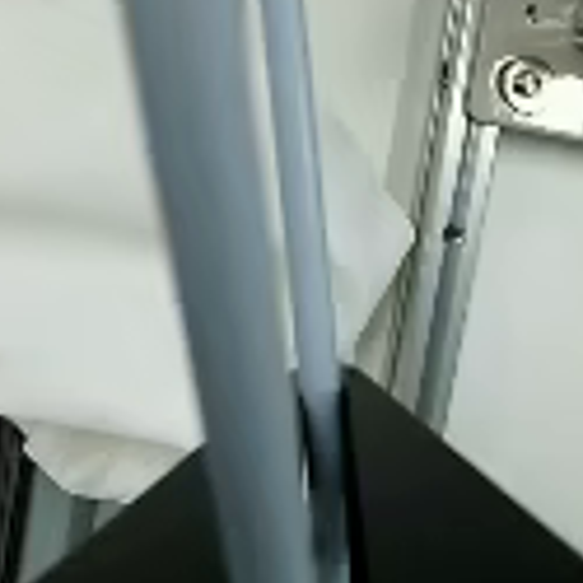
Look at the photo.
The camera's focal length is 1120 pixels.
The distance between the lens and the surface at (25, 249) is 346 mm.
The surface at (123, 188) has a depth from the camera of 350 mm.
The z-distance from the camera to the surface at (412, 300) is 391 mm.
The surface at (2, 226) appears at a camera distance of 343 mm.
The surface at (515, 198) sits 401 mm from the camera.
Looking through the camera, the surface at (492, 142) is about 389 mm away.
